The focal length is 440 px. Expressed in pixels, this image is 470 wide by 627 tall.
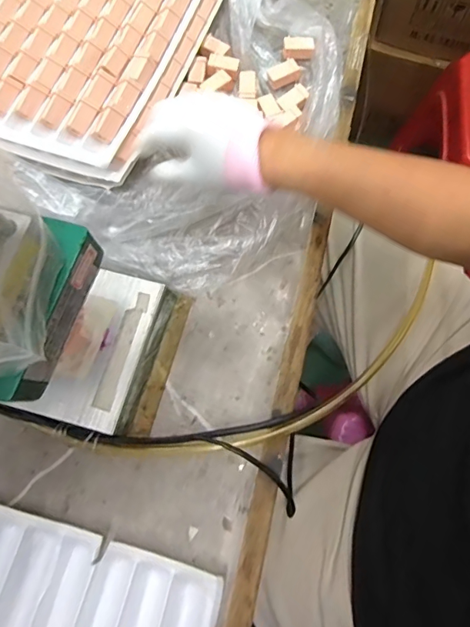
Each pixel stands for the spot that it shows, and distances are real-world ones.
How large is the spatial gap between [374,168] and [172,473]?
29.8 centimetres

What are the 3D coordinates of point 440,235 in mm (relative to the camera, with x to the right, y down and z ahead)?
(166, -64, 337)

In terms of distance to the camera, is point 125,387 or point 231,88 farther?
point 231,88

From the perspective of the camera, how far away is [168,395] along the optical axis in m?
0.419

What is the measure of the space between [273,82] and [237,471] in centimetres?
40.5

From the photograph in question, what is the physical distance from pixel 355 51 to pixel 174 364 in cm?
39.1

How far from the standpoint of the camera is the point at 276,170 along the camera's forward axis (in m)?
0.328

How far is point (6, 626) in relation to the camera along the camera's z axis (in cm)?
39.6

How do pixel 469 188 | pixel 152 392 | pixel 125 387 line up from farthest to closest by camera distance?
pixel 152 392
pixel 125 387
pixel 469 188

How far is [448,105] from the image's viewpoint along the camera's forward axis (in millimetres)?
686

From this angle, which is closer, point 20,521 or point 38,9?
point 20,521

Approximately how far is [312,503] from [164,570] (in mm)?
162

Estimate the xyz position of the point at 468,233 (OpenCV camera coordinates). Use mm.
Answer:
(184, -64, 327)

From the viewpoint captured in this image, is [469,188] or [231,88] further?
[231,88]

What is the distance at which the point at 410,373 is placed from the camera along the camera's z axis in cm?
49.2

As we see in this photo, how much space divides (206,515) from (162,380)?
11.2 centimetres

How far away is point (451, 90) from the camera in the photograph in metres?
0.681

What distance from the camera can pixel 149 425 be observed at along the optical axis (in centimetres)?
41.4

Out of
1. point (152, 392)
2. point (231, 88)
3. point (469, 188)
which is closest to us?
point (469, 188)

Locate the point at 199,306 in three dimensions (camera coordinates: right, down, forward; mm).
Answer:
(-32, -12, 432)

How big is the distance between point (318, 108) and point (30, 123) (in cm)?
28.7

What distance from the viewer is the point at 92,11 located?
442 millimetres

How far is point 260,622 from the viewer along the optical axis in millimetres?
493
